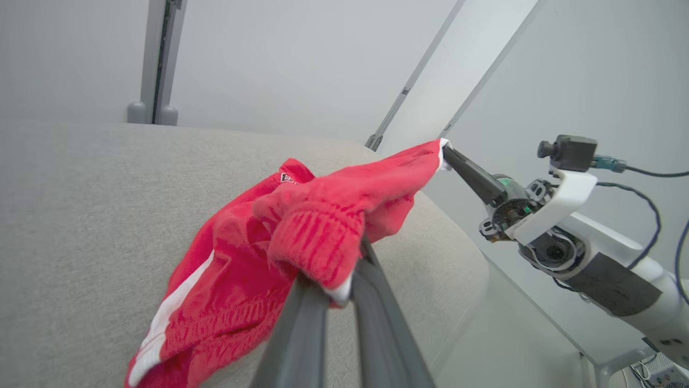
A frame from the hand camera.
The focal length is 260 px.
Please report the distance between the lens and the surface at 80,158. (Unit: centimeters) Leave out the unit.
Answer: 28.3
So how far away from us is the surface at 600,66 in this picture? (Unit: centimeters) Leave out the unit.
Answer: 82.7
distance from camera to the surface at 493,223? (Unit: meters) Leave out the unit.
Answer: 0.283
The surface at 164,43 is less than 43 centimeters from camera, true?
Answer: no
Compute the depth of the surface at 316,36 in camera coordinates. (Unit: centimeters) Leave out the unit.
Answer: 80.0
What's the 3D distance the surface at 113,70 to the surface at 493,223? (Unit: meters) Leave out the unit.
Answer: 0.780
